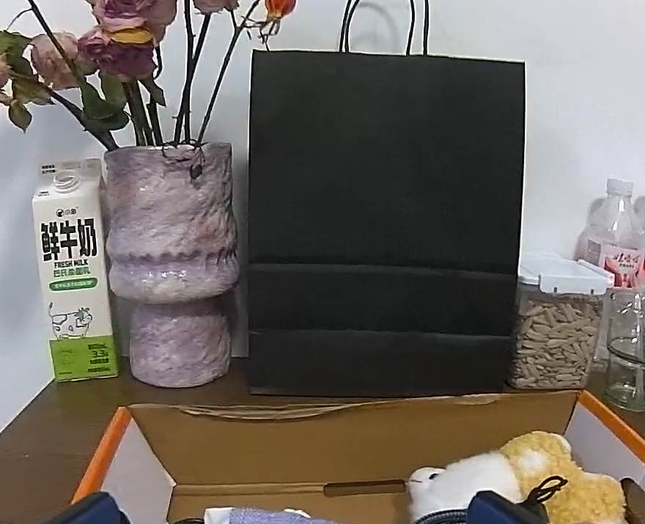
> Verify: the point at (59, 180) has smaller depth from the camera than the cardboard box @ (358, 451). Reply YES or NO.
NO
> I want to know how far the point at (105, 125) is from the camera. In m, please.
Around 0.47 m
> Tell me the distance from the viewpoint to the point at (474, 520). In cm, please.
Around 12 cm
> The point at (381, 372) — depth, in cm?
Around 52 cm
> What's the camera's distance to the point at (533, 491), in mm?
Around 268 mm
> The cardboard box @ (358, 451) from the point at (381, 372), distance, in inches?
Around 7 in
